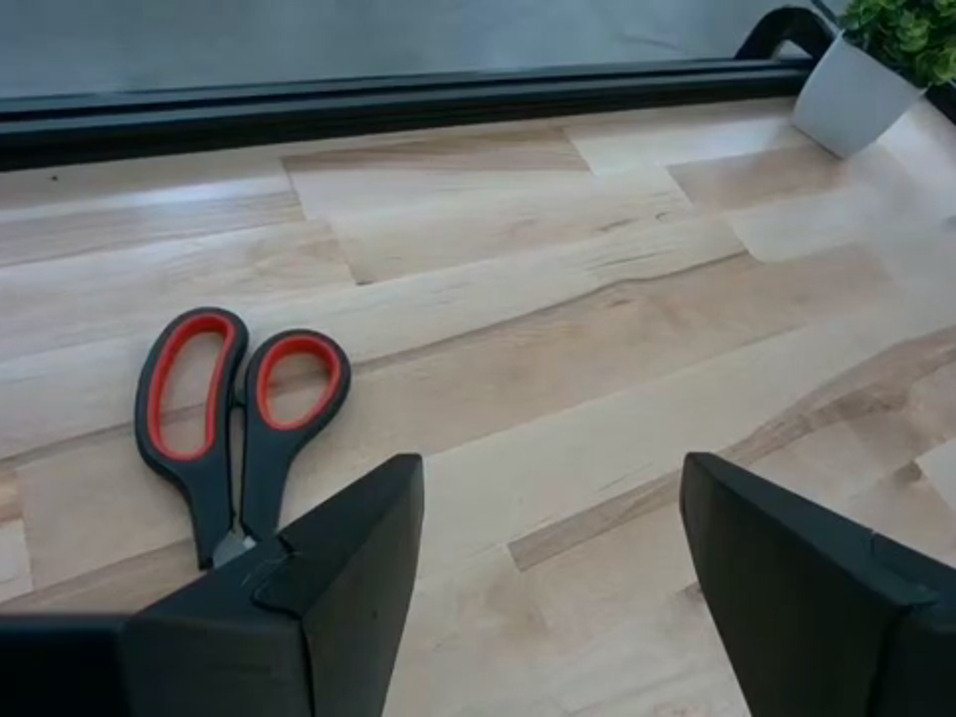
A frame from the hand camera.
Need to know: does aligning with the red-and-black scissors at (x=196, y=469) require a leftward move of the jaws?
Yep
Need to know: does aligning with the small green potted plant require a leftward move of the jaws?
Nope
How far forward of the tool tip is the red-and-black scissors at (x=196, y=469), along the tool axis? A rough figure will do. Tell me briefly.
0.10 m.
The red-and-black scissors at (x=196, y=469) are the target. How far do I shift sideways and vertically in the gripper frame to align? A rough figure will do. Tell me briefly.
It's 0.12 m left and 0.05 m down.
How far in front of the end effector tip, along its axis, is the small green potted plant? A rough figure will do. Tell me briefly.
About 0.35 m along the axis.
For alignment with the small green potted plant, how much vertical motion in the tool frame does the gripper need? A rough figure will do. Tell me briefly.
About 0.11 m up.
